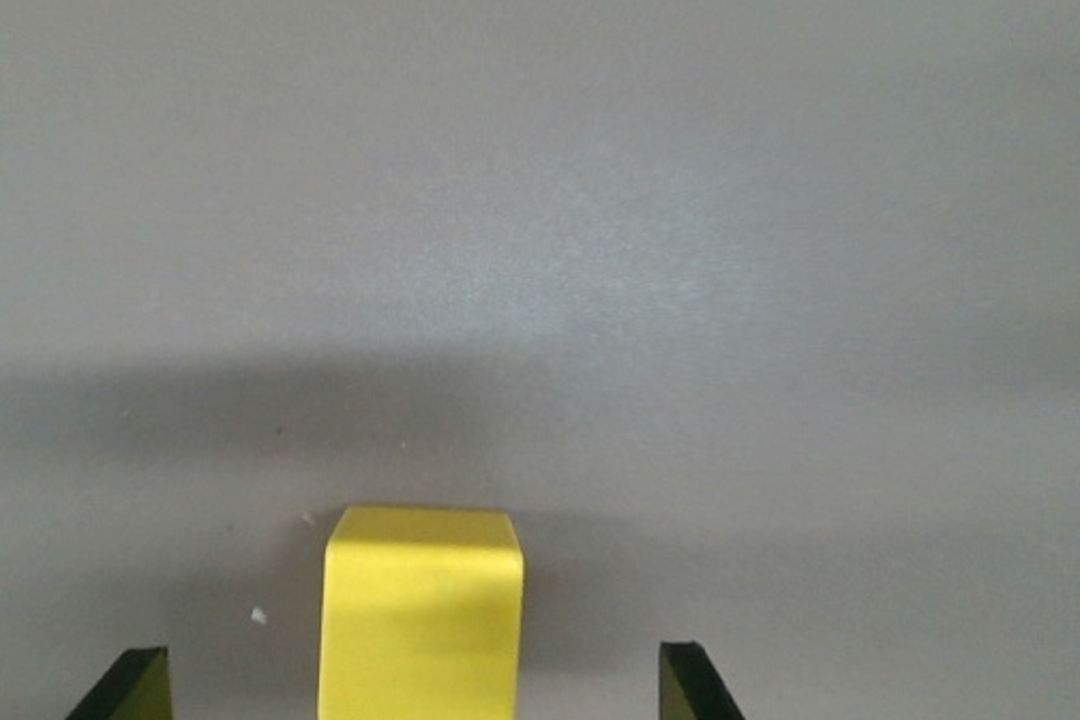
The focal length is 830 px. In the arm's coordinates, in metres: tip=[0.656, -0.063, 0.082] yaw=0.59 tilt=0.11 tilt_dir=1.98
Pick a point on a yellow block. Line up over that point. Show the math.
Yellow block: pixel (425, 581)
Going straight down, the gripper lands at: (422, 595)
Error right in the image: about 0.001 m
Error up in the image: about 0.003 m
Image right, in the arm's axes = (cos(yaw), sin(yaw)) = (cos(0.59), sin(0.59)) = (0.831, 0.556)
Image up, in the arm's axes = (-sin(yaw), cos(yaw)) = (-0.556, 0.831)
Move = error right * image right + error up * image up = 0.001 * (0.831, 0.556) + 0.003 * (-0.556, 0.831) = (-0.001, 0.003) m
Goal = tip + move = (0.656, -0.063) + (-0.001, 0.003) = (0.655, -0.060) m
Distance to move = sqrt((-0.001)^2 + 0.003^2) = 0.003 m
Lined up before moving (within 0.02 m)? 0.003 < 0.02, so yes
